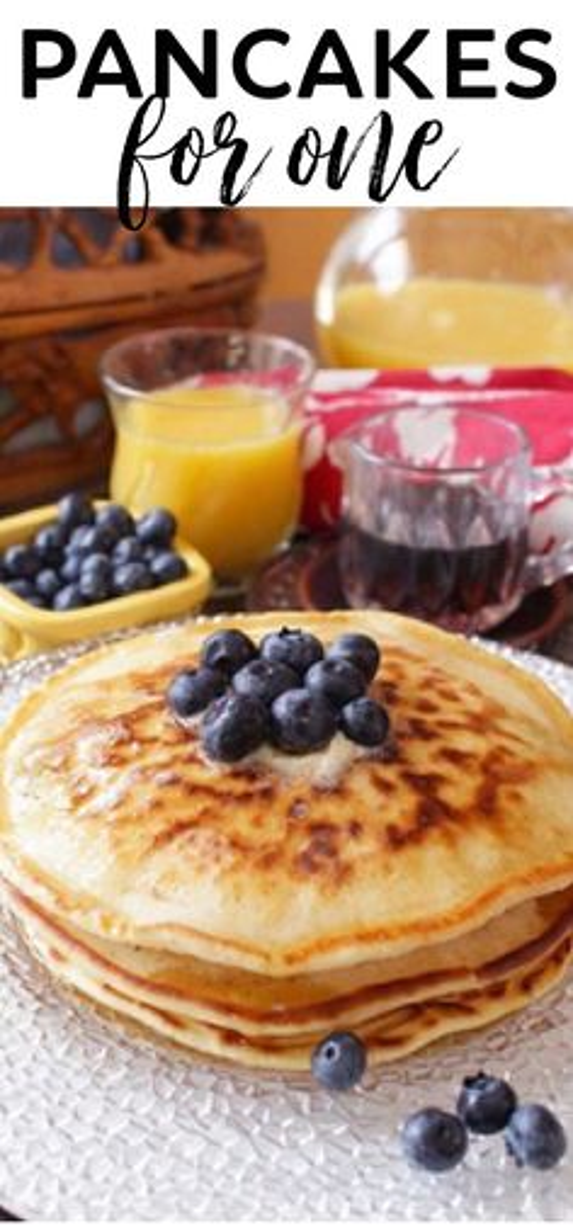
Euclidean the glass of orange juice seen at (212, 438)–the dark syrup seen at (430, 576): 10.0 cm.
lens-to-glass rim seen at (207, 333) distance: 96.3 cm.
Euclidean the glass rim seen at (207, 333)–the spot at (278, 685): 28.6 cm.
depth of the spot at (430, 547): 87.9 cm.
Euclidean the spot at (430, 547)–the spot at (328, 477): 7.5 cm.
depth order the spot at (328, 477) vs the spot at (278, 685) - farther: The spot at (328, 477).
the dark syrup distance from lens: 87.7 cm.
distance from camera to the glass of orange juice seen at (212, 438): 92.3 cm.
